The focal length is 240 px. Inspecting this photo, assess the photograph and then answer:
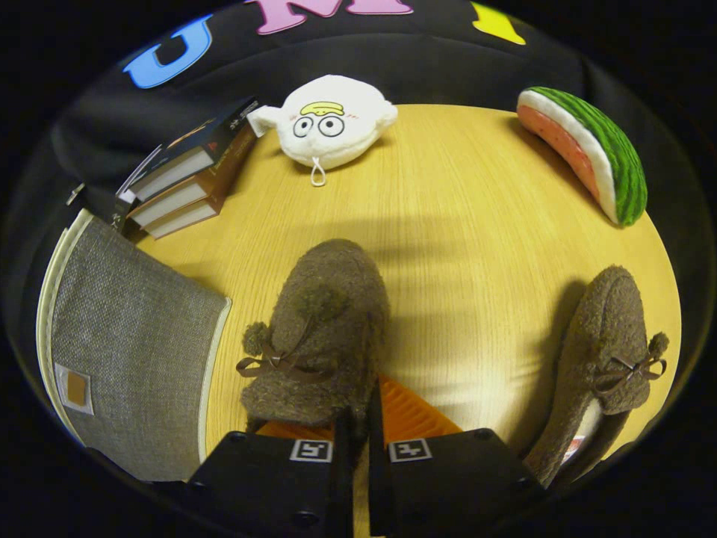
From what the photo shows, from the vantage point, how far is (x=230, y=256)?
26.1cm

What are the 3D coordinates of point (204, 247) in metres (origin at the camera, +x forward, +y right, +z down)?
(0.282, -0.206, -0.035)

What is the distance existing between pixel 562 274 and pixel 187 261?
0.434 meters

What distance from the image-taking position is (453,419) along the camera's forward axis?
0.134m

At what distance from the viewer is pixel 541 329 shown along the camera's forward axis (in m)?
0.151

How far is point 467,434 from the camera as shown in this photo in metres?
0.061

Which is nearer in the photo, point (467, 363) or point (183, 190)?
point (467, 363)

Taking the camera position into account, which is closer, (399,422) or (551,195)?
(399,422)

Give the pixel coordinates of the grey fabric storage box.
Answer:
[131,351]

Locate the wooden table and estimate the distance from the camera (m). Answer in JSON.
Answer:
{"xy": [474, 224], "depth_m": 0.216}

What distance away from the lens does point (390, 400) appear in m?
0.106

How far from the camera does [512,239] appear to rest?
0.198 m

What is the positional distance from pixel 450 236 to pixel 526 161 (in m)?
0.211

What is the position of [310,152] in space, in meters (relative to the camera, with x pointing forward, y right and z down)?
(0.256, -0.057, -0.159)

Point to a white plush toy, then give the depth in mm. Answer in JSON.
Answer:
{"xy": [328, 123], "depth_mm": 237}

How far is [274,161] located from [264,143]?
119 millimetres

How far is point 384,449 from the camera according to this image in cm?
6.4

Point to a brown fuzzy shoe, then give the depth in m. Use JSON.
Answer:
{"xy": [317, 328], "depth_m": 0.119}

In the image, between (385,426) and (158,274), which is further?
(158,274)

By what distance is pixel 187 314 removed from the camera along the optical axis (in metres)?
0.166

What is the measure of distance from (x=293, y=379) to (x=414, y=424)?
5.9 centimetres

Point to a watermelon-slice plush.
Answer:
(590, 153)
